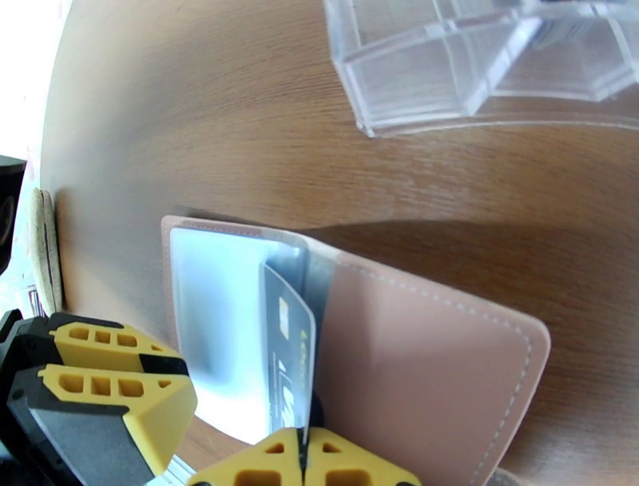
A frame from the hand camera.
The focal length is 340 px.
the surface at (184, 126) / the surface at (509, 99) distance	13 centimeters
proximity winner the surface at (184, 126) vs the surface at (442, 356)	The surface at (442, 356)
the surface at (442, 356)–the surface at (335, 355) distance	3 centimeters
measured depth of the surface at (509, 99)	7 centimeters
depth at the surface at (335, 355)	10 centimeters
